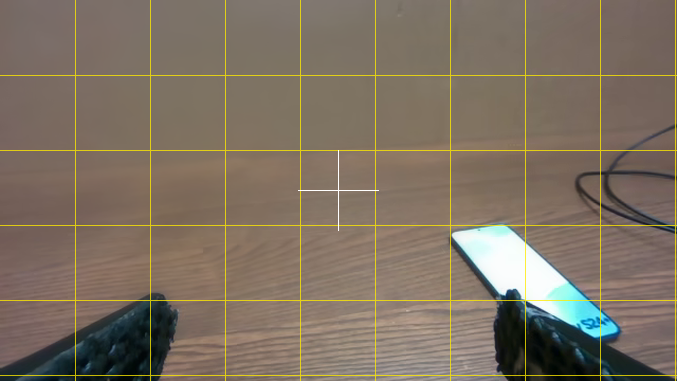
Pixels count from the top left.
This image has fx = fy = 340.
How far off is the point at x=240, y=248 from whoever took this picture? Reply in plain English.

It's about 38.8 cm away.

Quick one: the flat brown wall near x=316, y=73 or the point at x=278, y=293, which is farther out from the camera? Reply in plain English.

That's the flat brown wall near x=316, y=73.

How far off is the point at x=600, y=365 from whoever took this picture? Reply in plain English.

I'd say 6.1 cm.

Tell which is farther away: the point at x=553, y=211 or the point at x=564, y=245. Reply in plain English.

The farther one is the point at x=553, y=211.

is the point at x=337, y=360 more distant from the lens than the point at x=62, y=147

no

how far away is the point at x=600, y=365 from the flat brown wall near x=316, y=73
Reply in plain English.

The distance is about 55.8 cm.

